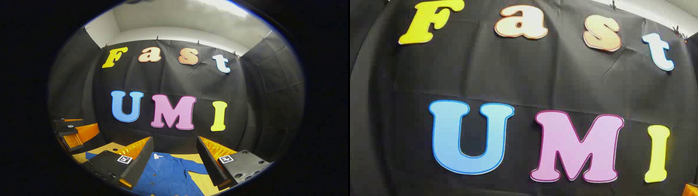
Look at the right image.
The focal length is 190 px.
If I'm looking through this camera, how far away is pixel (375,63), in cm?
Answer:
70.3 centimetres.
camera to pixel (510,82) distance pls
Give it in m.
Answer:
0.715 metres.
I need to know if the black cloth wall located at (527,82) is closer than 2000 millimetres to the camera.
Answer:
Yes.
